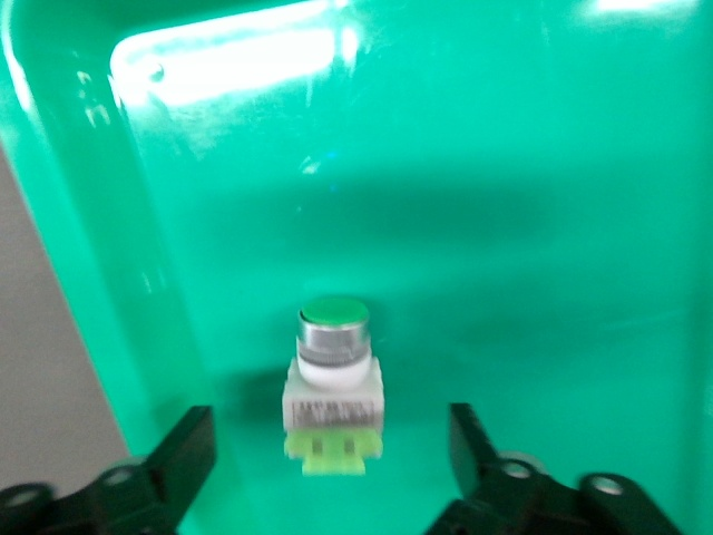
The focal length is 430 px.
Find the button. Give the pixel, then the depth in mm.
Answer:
(333, 385), 157 mm

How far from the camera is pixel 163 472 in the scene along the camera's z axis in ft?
0.38

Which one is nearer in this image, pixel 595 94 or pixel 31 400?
pixel 595 94

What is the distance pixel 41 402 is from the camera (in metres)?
0.18

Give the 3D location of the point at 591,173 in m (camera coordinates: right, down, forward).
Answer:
(0.088, -0.038, 0.163)

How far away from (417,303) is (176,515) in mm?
110

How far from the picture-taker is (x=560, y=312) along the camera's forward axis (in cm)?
18.0

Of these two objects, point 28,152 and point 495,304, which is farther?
point 495,304

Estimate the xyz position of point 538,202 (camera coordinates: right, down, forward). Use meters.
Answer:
(0.069, -0.027, 0.166)

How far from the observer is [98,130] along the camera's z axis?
0.14 m

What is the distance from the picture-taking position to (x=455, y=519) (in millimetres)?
84

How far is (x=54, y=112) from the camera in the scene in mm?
131

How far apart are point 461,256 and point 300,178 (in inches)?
2.75

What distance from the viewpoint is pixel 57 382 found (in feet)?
0.60

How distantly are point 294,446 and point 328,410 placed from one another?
0.02 metres

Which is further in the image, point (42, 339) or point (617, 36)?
point (42, 339)

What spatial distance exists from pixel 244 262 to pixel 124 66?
7.9 centimetres

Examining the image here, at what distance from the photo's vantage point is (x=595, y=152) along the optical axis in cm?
16.1
